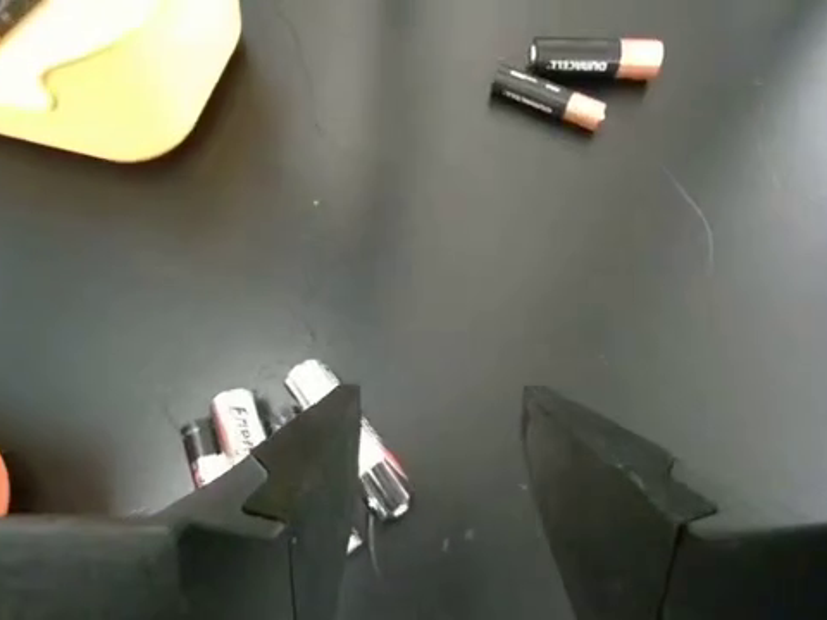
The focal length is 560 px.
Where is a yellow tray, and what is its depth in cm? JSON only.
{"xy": [95, 83], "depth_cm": 17.2}
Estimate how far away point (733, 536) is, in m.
0.051
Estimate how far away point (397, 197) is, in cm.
21.2
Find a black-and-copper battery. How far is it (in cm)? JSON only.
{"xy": [565, 57], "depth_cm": 21.9}
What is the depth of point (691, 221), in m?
0.209
